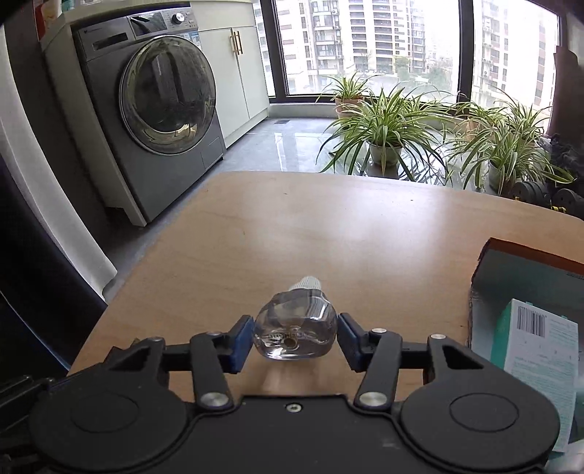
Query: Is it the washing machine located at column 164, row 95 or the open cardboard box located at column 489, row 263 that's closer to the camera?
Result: The open cardboard box.
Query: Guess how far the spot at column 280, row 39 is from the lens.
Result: 133.1 centimeters.
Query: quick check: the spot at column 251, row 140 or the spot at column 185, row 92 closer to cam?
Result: The spot at column 185, row 92.
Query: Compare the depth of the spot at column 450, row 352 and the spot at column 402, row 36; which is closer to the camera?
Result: The spot at column 450, row 352.
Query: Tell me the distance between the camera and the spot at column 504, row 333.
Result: 13.3 centimeters.
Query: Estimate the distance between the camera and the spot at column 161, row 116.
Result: 80.5 centimeters.
